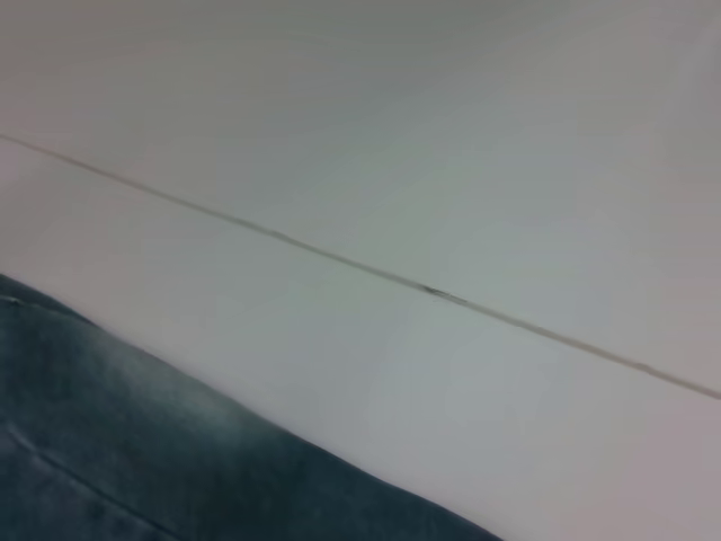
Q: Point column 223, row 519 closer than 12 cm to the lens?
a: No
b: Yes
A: a: No
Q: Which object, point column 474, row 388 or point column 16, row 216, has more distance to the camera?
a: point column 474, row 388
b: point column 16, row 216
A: b: point column 16, row 216
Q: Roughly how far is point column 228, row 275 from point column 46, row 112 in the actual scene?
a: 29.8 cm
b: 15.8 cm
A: a: 29.8 cm
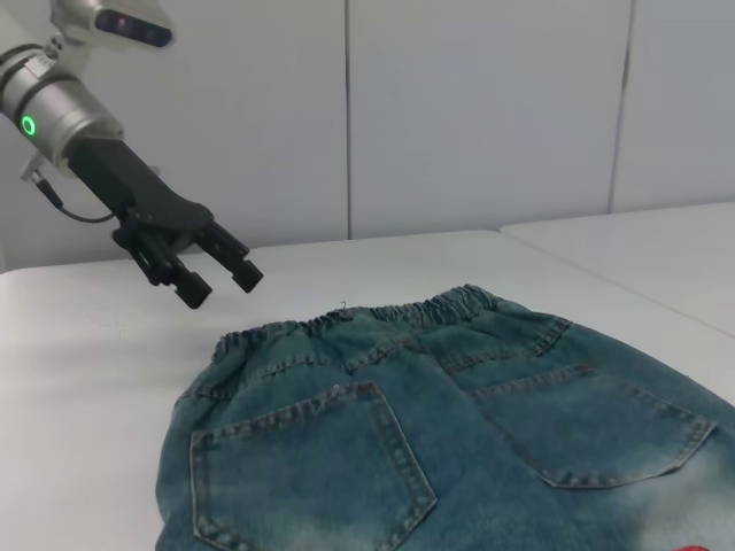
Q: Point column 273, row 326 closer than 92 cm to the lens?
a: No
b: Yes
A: b: Yes
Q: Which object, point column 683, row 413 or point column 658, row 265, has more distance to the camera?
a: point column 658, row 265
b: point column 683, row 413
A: a: point column 658, row 265
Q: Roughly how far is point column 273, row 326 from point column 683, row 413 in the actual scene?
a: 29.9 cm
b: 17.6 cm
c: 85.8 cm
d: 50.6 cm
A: a: 29.9 cm
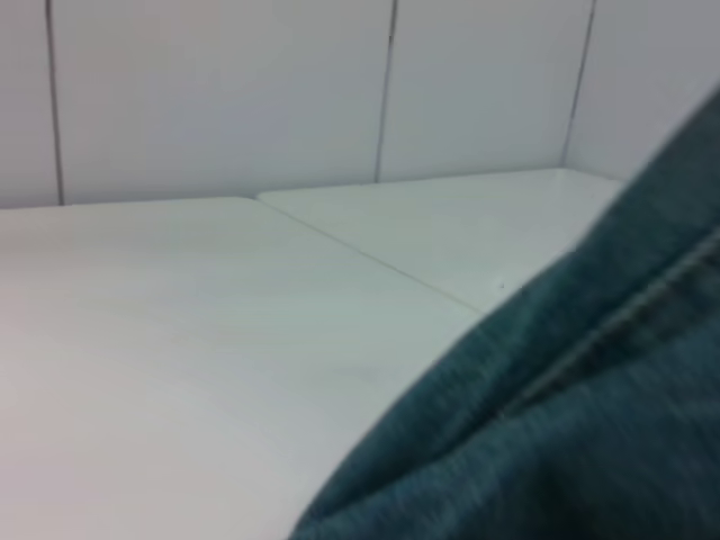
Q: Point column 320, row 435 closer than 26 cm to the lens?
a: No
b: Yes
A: a: No
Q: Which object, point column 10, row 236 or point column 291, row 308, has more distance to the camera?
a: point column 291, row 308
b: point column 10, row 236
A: b: point column 10, row 236
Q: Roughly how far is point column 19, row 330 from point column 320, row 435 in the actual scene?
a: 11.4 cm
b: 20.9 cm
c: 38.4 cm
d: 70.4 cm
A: b: 20.9 cm
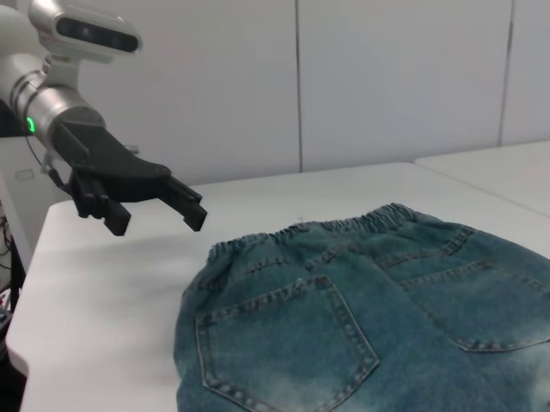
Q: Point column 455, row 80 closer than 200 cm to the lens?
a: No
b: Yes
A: b: Yes
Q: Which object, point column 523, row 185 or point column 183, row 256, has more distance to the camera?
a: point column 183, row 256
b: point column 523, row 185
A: b: point column 523, row 185
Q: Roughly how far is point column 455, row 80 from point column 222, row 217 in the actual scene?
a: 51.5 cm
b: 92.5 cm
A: a: 51.5 cm
